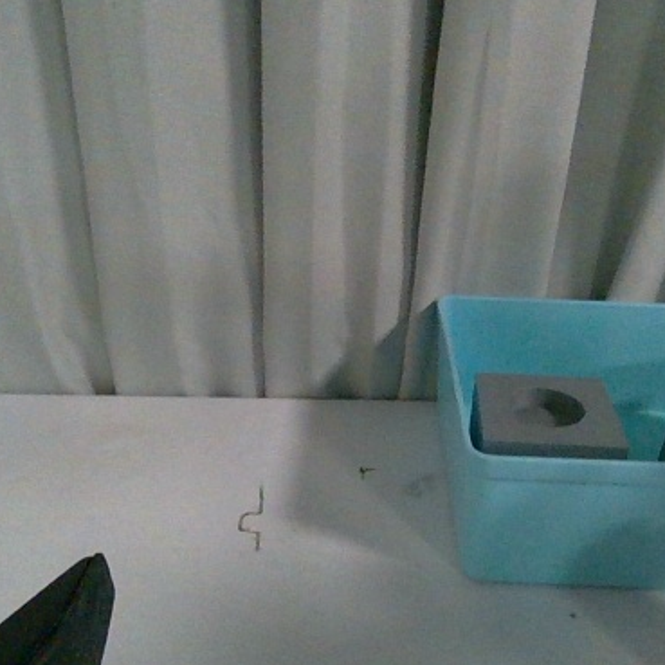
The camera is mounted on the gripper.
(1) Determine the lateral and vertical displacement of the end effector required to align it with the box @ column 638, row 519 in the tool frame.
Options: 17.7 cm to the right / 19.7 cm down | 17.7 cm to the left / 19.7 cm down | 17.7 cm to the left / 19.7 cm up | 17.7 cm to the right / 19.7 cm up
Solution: 17.7 cm to the right / 19.7 cm down
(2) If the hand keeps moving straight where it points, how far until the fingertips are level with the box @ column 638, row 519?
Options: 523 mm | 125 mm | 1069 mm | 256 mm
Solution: 256 mm
